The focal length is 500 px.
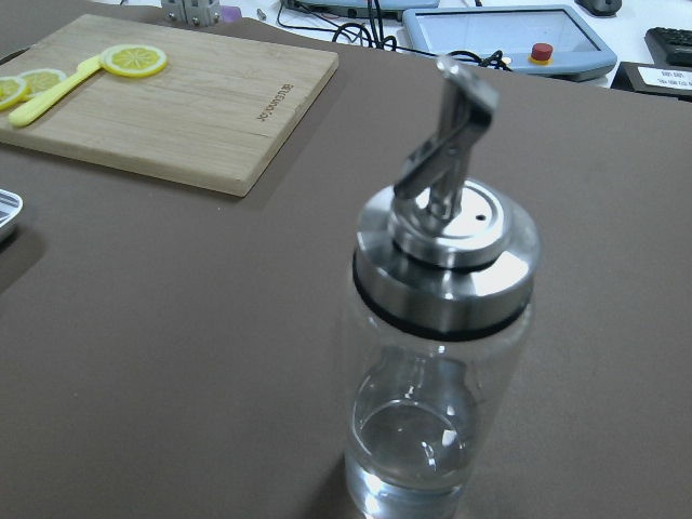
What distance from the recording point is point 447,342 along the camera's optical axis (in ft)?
0.434

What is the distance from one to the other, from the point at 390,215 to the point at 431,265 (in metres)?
0.018

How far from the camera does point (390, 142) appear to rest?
18.00 inches

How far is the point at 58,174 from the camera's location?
418 millimetres

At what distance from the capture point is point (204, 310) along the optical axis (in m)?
0.323

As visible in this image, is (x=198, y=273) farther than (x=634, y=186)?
No

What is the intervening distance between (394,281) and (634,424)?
0.223 metres

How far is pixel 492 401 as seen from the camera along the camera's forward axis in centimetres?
16.5

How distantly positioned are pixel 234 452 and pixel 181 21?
553mm

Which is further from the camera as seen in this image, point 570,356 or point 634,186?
point 634,186

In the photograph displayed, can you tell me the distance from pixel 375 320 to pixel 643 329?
0.837 ft

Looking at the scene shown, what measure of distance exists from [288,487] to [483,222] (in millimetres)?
183

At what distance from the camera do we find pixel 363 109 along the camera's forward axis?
0.495m

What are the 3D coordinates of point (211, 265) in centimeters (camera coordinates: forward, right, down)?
(35.0, -9.5, 0.5)

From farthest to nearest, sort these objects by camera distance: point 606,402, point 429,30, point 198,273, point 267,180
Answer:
point 429,30 → point 267,180 → point 198,273 → point 606,402

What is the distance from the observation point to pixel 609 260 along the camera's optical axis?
358 millimetres

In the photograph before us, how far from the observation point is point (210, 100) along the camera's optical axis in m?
0.473

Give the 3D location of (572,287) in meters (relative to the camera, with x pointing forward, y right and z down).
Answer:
(0.340, 0.153, 0.020)

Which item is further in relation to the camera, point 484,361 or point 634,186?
point 634,186

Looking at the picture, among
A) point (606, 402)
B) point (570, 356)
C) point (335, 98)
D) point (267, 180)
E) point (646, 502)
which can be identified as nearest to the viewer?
point (646, 502)

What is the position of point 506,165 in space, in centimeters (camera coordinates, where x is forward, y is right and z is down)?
(43.4, 13.8, -8.0)

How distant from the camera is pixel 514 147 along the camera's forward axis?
1.485 feet

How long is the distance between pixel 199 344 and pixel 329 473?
11.2 cm
